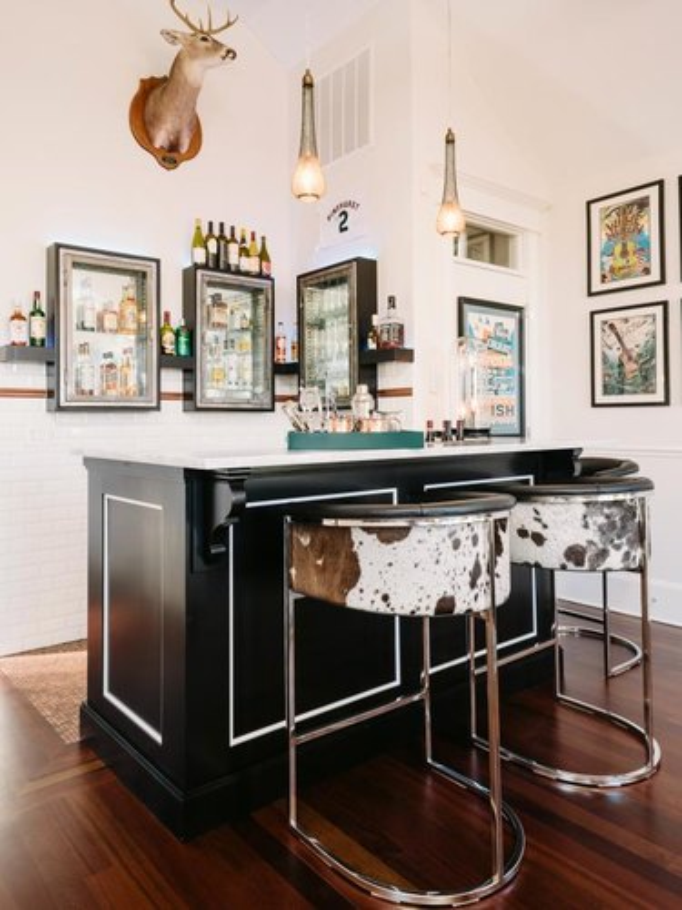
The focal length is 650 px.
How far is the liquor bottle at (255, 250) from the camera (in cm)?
454.3
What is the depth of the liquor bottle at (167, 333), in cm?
414.5
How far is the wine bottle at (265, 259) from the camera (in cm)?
462.9
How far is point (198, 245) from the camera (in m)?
4.285
